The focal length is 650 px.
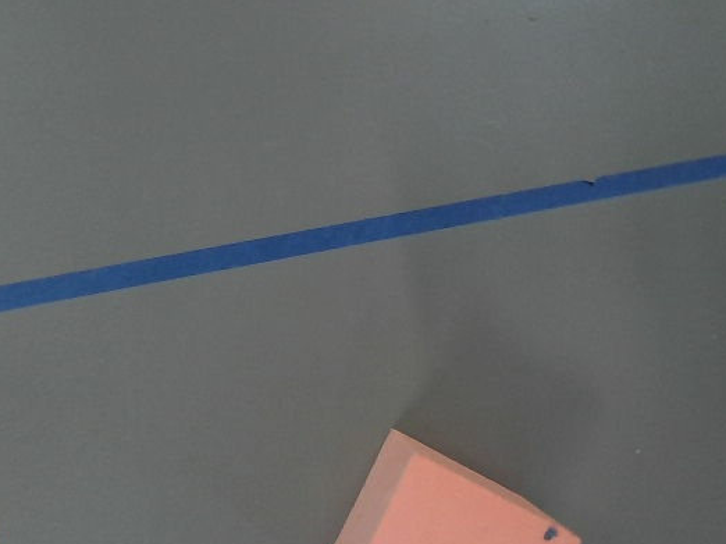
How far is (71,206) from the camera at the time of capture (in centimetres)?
26.0

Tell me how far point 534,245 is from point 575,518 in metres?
0.114

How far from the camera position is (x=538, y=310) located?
10.67 inches

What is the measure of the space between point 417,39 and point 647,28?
0.104 meters

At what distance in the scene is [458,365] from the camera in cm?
26.6

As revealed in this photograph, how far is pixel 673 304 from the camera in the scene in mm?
276

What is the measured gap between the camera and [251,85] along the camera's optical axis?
272 mm

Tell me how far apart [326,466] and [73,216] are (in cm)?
14.3

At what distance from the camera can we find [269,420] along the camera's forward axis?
0.844 feet

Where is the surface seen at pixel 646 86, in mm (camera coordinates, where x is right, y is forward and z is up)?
(125, 286, 82)

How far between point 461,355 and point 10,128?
0.205m

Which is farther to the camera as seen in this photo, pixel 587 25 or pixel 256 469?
pixel 587 25

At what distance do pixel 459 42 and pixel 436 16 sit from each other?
0.050 ft

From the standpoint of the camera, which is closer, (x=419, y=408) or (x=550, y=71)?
(x=419, y=408)

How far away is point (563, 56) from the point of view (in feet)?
0.934

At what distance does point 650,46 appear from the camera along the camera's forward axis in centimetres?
28.9

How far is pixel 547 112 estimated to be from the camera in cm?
28.1

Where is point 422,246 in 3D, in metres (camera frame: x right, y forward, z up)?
(0.025, 0.270, 0.010)

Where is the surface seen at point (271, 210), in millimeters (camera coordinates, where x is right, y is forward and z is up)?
(-37, 267, 25)
